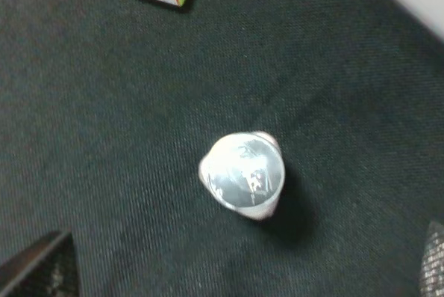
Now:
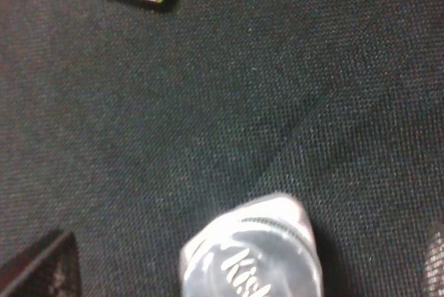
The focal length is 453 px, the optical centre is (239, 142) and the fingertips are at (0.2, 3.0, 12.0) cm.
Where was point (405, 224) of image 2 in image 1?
[344, 165]
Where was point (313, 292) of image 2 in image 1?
[280, 171]
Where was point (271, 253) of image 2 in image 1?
[258, 150]
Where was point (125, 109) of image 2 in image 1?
[154, 80]
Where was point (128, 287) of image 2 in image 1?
[155, 202]
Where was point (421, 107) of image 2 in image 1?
[356, 87]
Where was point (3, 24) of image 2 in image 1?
[65, 14]
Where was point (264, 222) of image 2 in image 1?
[257, 136]
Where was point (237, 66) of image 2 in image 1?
[233, 53]
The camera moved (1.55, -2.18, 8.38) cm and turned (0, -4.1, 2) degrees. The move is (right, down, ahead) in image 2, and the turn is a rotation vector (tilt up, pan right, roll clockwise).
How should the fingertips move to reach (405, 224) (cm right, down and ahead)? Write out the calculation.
In image 1: (344, 165)
Lens distortion: small
Without the rotation = (344, 165) rotated by (0, 4.1, -2) degrees = (380, 161)
Disparity in y = 161 - 224 = -63 px
Pixels from centre = 161 - 142 = 19 px
Depth = (focal length * move down - pixels from centre * move ahead) / disparity = (453 * (-2.18) - 19 * 8.38) / (-63) = (-987.54 - 159.22) / (-63) = -1146.76 / (-63) = 18.2 cm
Right of the camera = (x - centre x) * depth / focal length = (405 - 239) * 18.2 / 453 = 6.7 cm
Down from the camera = (y - centre y) * depth / focal length = (224 - 142) * 18.2 / 453 = 3.3 cm
Offset = (right, down, depth) - fingertips = (6.7, 3.3, 18.2) - (0.2, 3.0, 12.0) = (6.5, 0.3, 6.2) cm
Would the fingertips close on that exact spot? no
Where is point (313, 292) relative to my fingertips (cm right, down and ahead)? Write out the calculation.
In image 1: (280, 171)
Lens distortion: small
Without the rotation = (280, 171) rotated by (0, 4.1, -2) degrees = (314, 169)
Disparity in y = 169 - 292 = -123 px
Pixels from centre = 169 - 142 = 27 px
Depth = (focal length * move down - pixels from centre * move ahead) / disparity = (453 * (-2.18) - 27 * 8.38) / (-123) = (-987.54 - 226.26) / (-123) = -1213.8 / (-123) = 9.9 cm
Right of the camera = (x - centre x) * depth / focal length = (313 - 239) * 9.9 / 453 = 1.6 cm
Down from the camera = (y - centre y) * depth / focal length = (292 - 142) * 9.9 / 453 = 3.3 cm
Offset = (right, down, depth) - fingertips = (1.6, 3.3, 9.9) - (0.2, 3.0, 12.0) = (1.4, 0.3, -2.1) cm
Would the fingertips close on that exact spot? yes
